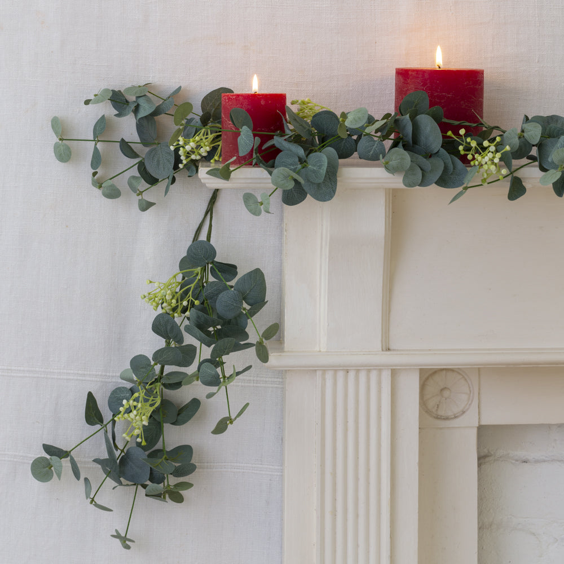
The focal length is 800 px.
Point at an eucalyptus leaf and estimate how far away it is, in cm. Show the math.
Location: (427, 133)
Endpoints: (419, 115), (434, 152)
Size in the image = sqrt((434 - 419)^2 + (152 - 115)^2) = 40 px
Actual size: about 4.2 cm
Depth = focal length * actual size / size in the image = 800 * 4.2 / 40 = 84.0 cm
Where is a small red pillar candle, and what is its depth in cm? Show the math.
Location: (446, 92)
Endpoints: (395, 73), (483, 106)
Size in the image = sqrt((483 - 395)^2 + (106 - 73)^2) = 94 px
Actual size: about 10.2 cm
Depth = focal length * actual size / size in the image = 800 * 10.2 / 94 = 86.8 cm
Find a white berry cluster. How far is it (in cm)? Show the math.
Location: (483, 155)
Endpoints: (449, 131), (506, 173)
Size in the image = sqrt((506 - 449)^2 + (173 - 131)^2) = 71 px
Actual size: about 7.5 cm
Depth = focal length * actual size / size in the image = 800 * 7.5 / 71 = 84.5 cm
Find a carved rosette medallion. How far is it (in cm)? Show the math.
Location: (446, 393)
Endpoints: (419, 402), (471, 386)
Size in the image = sqrt((471 - 419)^2 + (402 - 386)^2) = 54 px
Actual size: about 7.1 cm
Depth = focal length * actual size / size in the image = 800 * 7.1 / 54 = 105.2 cm
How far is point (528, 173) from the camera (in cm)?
87.2
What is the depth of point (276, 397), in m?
1.001
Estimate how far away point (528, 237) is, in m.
0.963
